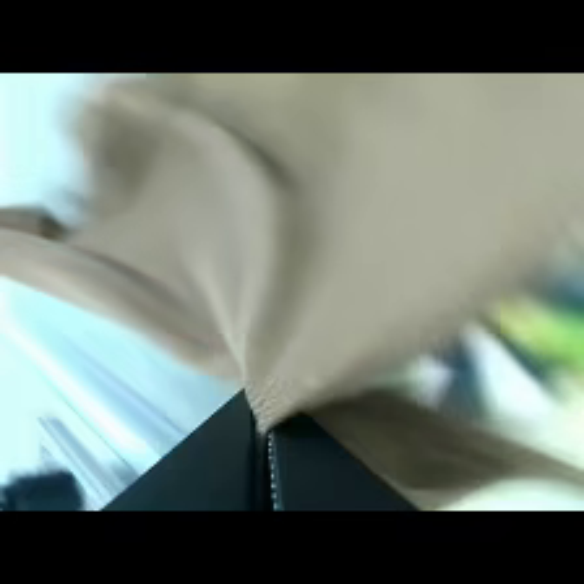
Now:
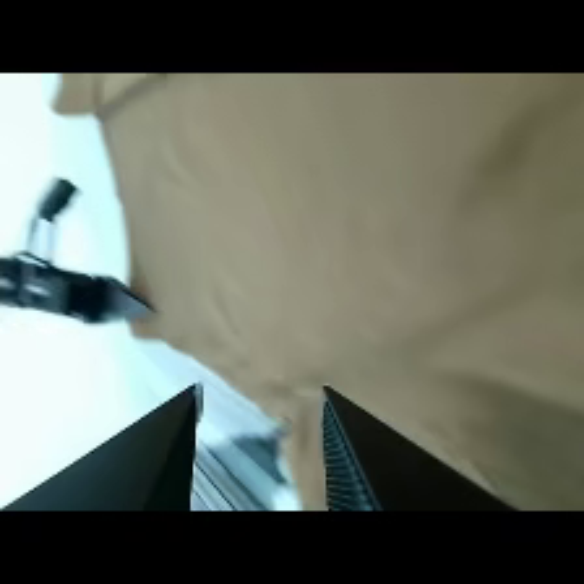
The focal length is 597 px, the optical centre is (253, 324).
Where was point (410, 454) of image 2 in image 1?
on the gripper
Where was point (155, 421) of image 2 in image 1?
on the gripper
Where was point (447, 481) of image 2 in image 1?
on the gripper
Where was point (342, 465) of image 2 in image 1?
on the gripper
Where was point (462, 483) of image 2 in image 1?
on the gripper
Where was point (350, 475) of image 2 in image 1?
on the gripper
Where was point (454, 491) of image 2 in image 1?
on the gripper
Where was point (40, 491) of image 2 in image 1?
on the gripper
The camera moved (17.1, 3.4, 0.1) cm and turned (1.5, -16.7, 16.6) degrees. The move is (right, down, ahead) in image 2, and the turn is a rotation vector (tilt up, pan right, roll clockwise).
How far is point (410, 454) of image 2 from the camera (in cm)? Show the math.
Match in image 1: it moves with the camera, so can't triangulate
Depth by eye ≈ 14.6 cm
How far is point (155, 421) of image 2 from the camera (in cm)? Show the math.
Match in image 1: it moves with the camera, so can't triangulate
Depth by eye ≈ 16.6 cm
